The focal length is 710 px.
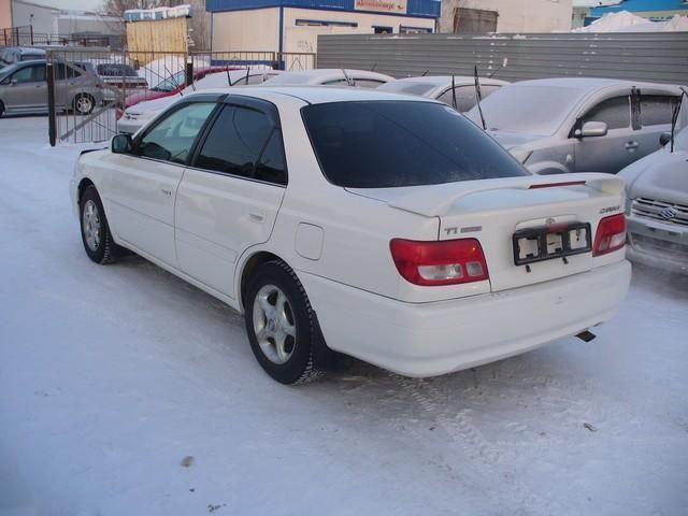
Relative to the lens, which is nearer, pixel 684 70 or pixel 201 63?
pixel 684 70

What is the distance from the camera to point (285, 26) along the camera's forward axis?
95.0 ft

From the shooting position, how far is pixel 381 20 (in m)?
31.9

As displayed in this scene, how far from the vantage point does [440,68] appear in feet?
57.9

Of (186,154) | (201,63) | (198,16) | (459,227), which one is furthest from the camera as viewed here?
(198,16)

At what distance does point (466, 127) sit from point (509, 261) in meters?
1.42

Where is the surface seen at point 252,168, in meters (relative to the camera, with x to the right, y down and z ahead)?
(-0.55, -0.53, 4.23)

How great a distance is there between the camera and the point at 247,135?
439 centimetres

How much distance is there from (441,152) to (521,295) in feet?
3.60

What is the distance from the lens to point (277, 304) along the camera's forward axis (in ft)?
13.0

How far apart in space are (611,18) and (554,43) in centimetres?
1306

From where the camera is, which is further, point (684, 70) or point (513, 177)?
point (684, 70)

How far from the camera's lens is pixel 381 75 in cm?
1289

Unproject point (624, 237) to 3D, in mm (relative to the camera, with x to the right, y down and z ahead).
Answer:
(1623, -122, 4137)

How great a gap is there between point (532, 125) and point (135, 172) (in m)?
4.34

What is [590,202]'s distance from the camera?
3.77 metres

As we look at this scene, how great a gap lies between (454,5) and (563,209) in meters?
38.8

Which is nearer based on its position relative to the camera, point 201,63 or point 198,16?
point 201,63

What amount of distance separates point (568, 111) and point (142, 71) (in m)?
18.0

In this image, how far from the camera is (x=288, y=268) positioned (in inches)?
152

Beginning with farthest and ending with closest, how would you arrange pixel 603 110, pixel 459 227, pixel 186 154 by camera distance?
pixel 603 110
pixel 186 154
pixel 459 227

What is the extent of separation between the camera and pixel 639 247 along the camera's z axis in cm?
613

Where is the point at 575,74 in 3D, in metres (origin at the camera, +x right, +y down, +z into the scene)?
(4.77, -3.77, 14.70)
